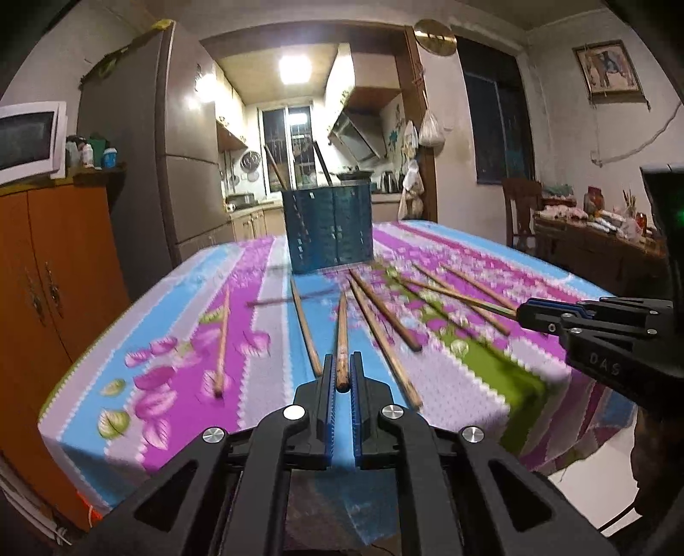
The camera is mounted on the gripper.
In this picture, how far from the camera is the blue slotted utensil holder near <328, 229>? It's about 0.41 m away.
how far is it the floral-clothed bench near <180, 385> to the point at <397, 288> Straight line: 0.28 m.
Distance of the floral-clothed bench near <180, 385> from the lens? About 0.19 m from the camera.
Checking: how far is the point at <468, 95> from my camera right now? 1.39 m.
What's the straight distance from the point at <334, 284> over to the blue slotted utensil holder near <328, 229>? 0.09 m or so.
